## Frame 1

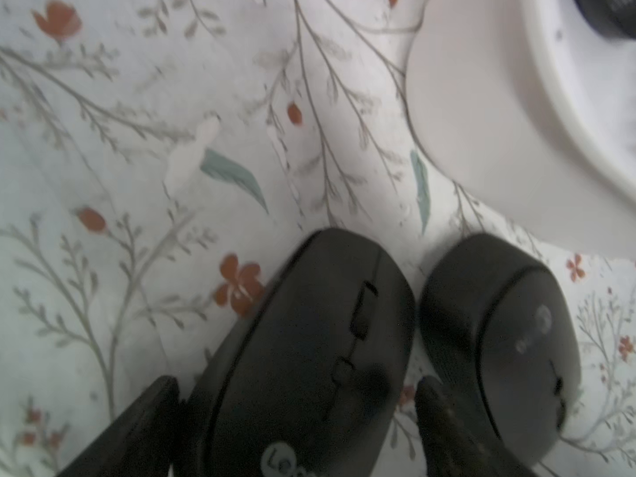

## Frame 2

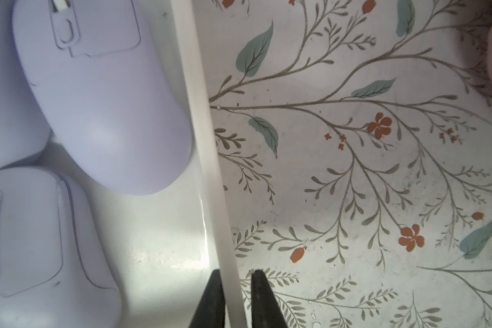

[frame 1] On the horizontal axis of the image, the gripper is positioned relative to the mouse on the left.
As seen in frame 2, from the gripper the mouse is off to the left.
